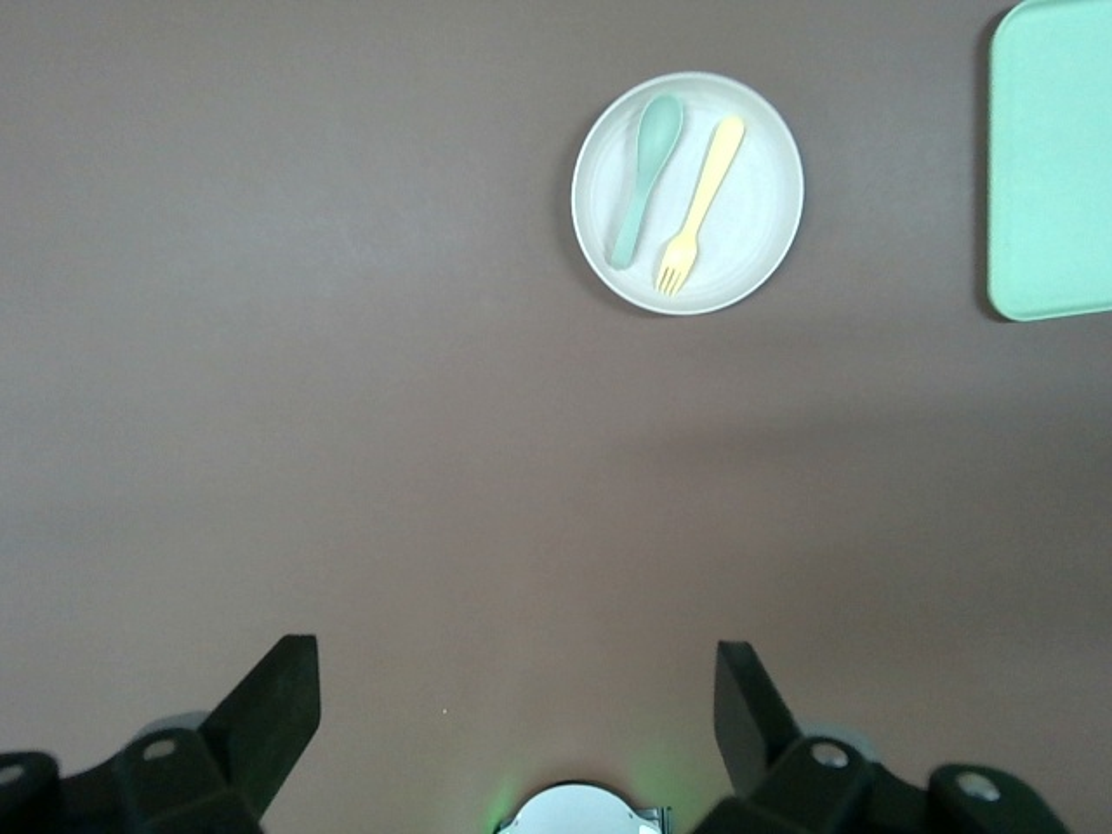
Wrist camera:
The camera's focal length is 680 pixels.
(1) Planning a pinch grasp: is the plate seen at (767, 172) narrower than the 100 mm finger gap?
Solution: No.
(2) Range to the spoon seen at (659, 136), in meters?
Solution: Approx. 0.573 m.
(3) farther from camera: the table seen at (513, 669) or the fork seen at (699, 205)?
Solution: The table.
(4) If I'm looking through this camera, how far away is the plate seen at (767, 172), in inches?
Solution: Approx. 23.2 in.
